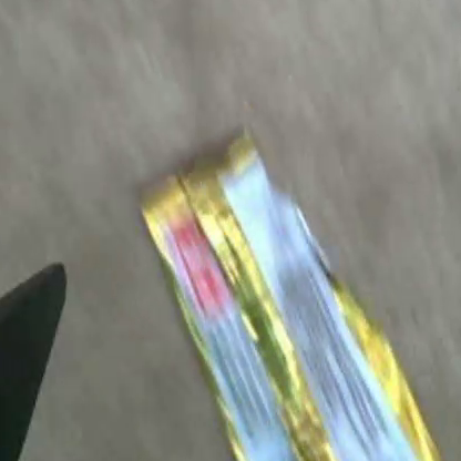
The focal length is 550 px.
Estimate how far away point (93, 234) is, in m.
0.200
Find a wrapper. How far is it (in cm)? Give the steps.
Position in the image: (336, 450)
Edge pixels: (223, 417), (392, 349)
Size in the image = sqrt((392 - 223)^2 + (417 - 349)^2) = 182 px
True size ≈ 6.7 cm
Distance = focal length * true size / size in the image = 550 * 6.7 / 182 = 20.2 cm
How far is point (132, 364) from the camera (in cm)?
18.8
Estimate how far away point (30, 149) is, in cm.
20.6
